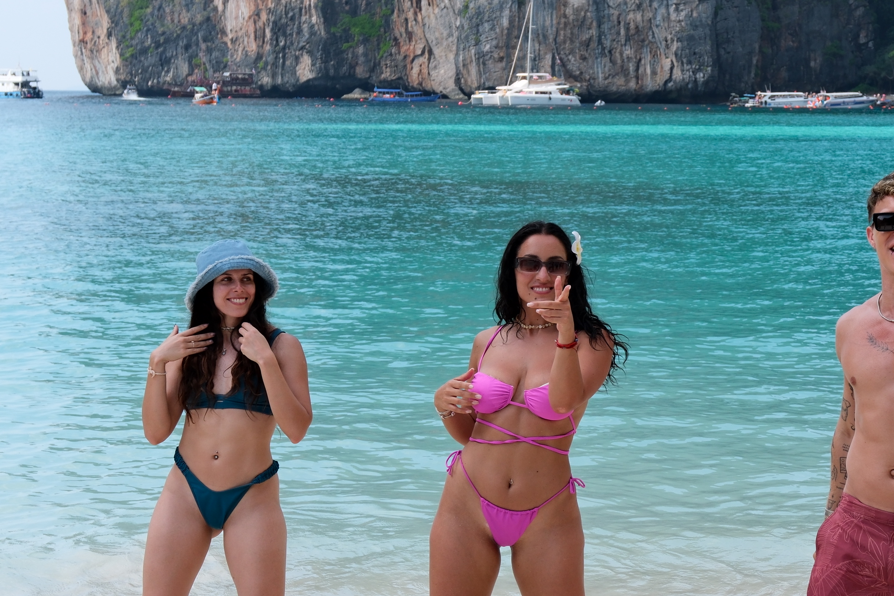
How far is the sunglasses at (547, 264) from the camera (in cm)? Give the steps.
Edges: (515, 262), (570, 267)
Physical span ≈ 15.4 cm
Span in the image = √((570 - 515)² + (267 - 262)²) = 55 px
Focal length ≈ 2420 px
Depth = focal length · physical span / span in the image = 2420 · 15.4 / 55 = 677.6 cm
